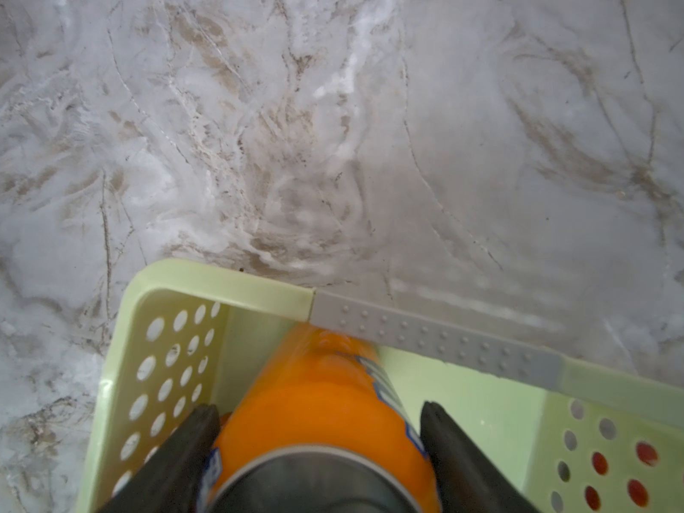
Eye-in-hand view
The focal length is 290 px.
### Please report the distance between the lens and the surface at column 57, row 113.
Around 17.9 cm.

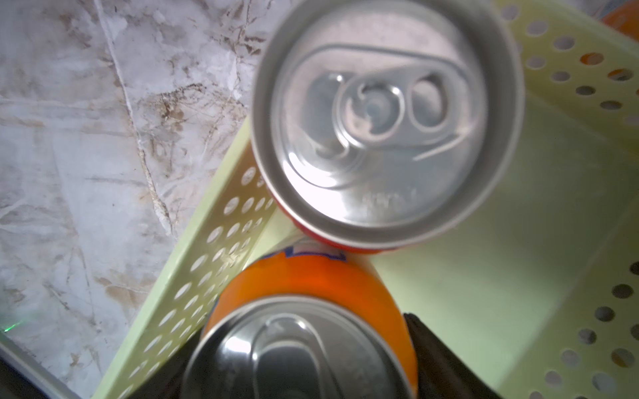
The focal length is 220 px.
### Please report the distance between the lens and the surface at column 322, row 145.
Around 4.9 cm.

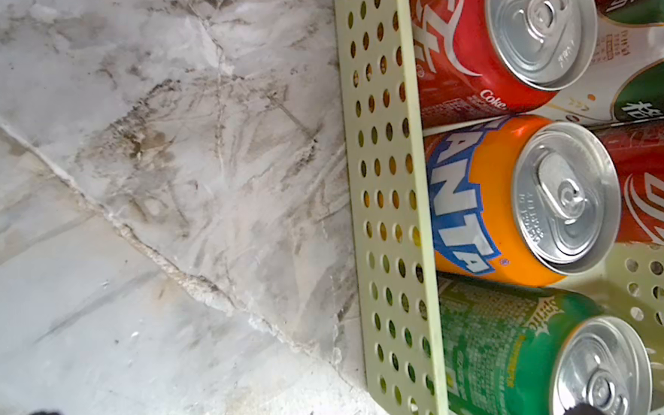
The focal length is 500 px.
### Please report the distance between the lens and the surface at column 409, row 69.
Around 20.7 cm.

